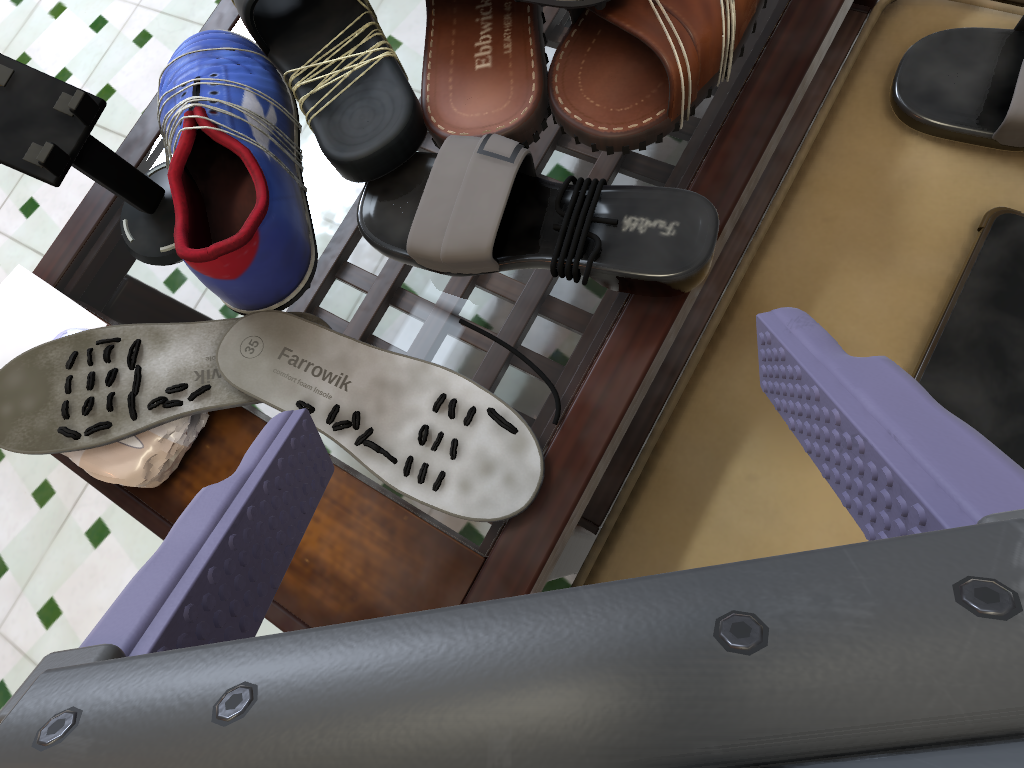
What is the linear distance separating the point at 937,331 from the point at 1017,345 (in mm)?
38

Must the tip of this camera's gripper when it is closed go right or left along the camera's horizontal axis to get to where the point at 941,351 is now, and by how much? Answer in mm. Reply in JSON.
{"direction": "right", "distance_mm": 235}

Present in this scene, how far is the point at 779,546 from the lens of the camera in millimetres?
341

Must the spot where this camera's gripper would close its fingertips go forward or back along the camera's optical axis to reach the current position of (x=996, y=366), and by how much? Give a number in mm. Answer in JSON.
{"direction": "forward", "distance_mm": 179}

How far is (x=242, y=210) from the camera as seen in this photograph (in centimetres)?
41.3

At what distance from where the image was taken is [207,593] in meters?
0.11

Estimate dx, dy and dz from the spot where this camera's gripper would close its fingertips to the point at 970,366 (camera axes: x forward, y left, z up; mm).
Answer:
(182, -247, 13)

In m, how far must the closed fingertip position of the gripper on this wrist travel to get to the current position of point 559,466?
0.19

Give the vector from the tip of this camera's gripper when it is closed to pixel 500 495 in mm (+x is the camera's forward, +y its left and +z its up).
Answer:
(185, 11, -58)

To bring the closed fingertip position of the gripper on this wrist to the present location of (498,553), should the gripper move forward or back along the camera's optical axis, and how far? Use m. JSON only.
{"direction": "forward", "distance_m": 0.181}

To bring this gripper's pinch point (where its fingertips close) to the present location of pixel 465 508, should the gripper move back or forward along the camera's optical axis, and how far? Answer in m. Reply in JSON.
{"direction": "forward", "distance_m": 0.187}

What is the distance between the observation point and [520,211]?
0.37 meters

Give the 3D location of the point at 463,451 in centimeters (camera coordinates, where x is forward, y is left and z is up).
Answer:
(34.9, 2.8, -3.9)

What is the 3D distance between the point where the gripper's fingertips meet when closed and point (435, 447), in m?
0.21

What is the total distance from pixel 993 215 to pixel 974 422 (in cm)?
12.5

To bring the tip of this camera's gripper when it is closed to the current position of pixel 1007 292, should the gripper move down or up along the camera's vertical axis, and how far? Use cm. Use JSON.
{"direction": "up", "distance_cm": 5.4}

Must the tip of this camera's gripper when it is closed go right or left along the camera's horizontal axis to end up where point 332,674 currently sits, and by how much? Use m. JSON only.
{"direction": "left", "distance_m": 0.023}

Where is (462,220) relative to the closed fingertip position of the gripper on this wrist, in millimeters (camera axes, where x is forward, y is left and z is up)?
(191, 32, 95)

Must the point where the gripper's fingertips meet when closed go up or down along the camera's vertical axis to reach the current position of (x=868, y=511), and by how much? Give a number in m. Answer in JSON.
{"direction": "down", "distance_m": 0.017}
